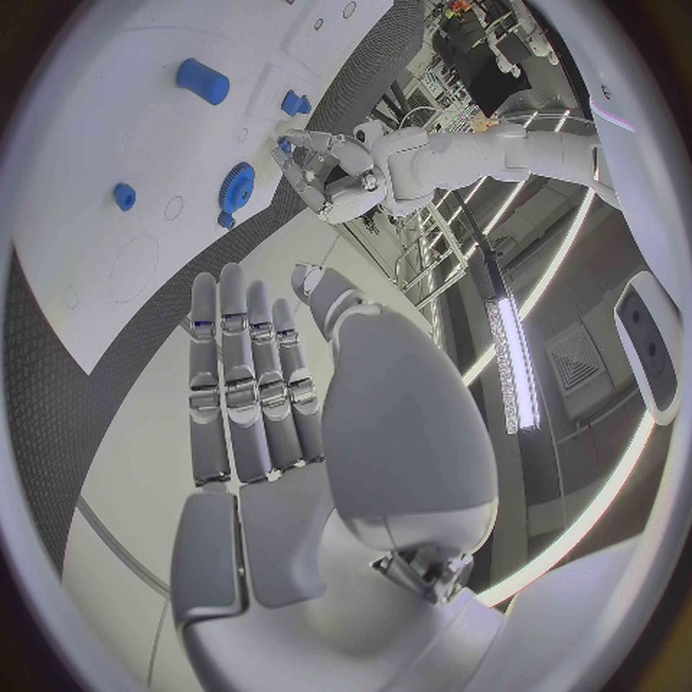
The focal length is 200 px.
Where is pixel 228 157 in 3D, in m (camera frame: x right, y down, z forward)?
(-0.129, -0.175, 0.165)

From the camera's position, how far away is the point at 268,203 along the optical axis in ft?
1.18

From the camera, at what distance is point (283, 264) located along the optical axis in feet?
3.44

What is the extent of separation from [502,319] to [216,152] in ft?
2.52

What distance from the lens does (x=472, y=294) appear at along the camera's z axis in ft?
6.98

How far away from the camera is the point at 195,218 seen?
0.18 m

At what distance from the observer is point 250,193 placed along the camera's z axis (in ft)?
0.76

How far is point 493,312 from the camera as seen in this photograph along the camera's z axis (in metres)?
0.53

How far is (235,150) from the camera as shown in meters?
0.17

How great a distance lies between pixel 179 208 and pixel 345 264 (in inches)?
42.36

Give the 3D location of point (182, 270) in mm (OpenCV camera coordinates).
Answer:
(-227, -87, 221)

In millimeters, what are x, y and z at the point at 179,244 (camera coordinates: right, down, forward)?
(-196, -100, 180)

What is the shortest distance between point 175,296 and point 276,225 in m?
0.36

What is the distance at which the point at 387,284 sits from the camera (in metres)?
1.22

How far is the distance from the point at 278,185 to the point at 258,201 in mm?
68

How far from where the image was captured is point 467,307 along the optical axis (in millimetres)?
2136

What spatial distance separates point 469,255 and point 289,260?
99.08 inches

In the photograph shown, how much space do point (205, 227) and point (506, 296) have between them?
80.3 centimetres
